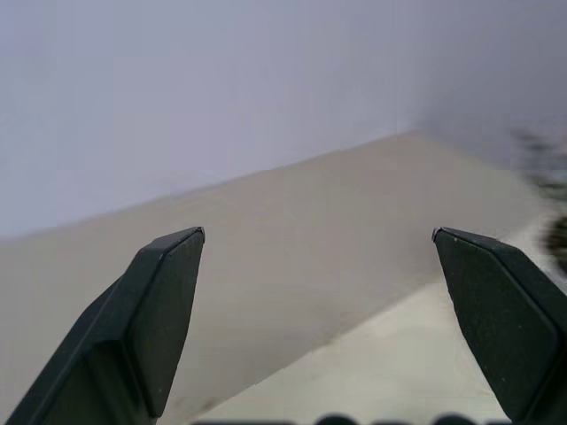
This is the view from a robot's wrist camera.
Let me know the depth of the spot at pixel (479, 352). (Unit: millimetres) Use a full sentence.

The camera sees the spot at pixel (479, 352) at a depth of 80 mm.

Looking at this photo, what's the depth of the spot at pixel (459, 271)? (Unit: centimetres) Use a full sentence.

From the viewpoint of this photo, the spot at pixel (459, 271) is 9.0 cm away.

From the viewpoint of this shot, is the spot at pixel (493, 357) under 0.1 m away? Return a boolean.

True

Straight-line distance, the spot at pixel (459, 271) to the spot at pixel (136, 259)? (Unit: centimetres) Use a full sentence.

The real-world distance between the spot at pixel (459, 271) and the spot at pixel (136, 259) is approximately 7.9 cm.

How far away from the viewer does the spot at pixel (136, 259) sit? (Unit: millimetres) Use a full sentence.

The z-distance from the camera to the spot at pixel (136, 259) is 75 mm.

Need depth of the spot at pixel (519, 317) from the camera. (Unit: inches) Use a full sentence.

Measured from the camera, the spot at pixel (519, 317) is 2.6 in away.

